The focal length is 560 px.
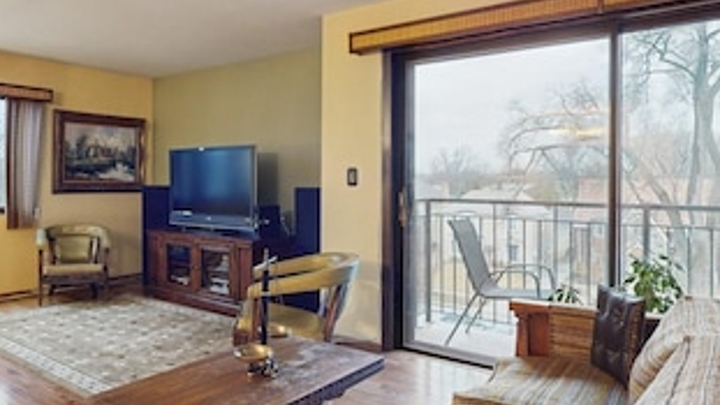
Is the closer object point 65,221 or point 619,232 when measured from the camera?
point 619,232

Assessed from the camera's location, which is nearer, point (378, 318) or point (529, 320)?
point (529, 320)

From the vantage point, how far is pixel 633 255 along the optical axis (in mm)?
3562

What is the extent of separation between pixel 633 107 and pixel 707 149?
1.28ft

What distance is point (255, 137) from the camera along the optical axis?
5334mm

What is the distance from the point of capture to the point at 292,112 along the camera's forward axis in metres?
5.12

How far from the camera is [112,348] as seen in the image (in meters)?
3.53

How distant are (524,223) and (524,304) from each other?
177cm

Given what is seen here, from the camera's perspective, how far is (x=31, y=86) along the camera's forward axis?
4738mm

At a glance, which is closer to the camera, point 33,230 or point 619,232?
point 619,232

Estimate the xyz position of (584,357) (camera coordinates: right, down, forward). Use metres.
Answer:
(0.86, 0.63, 2.61)

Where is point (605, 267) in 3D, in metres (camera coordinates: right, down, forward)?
(1.28, 0.35, 3.52)

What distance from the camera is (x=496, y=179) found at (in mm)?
3914

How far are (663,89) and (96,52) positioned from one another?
4.23 m

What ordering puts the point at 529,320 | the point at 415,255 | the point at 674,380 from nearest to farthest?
the point at 674,380 → the point at 529,320 → the point at 415,255

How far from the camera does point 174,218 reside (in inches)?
203

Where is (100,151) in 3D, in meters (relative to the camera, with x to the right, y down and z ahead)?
(-2.79, -0.55, 5.52)

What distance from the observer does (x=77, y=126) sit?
5260 mm

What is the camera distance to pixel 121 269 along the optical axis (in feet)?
18.9

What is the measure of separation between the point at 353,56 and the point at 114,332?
2.65 m

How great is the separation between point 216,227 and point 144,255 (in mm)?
1070

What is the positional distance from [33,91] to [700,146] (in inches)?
197

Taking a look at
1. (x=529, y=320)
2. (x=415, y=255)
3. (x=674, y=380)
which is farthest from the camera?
(x=415, y=255)
